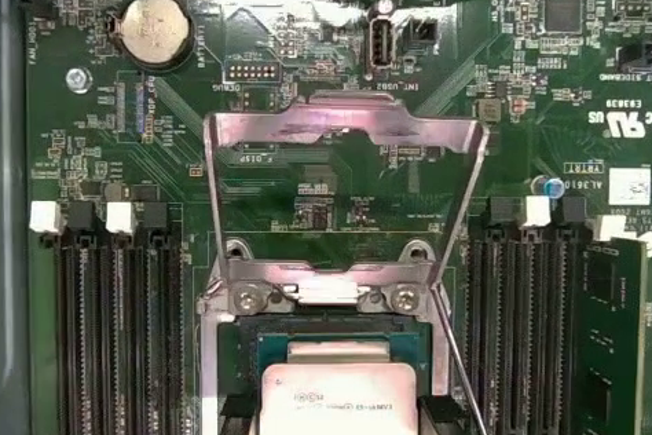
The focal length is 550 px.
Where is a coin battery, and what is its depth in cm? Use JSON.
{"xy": [156, 26], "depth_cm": 16.0}
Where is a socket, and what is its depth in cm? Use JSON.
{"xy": [235, 354], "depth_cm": 16.7}
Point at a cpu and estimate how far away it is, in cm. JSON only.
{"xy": [337, 434], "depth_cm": 14.6}
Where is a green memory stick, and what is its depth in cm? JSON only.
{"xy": [612, 344], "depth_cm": 14.9}
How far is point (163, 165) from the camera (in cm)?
16.7
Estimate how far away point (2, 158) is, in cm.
15.9
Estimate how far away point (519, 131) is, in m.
0.170
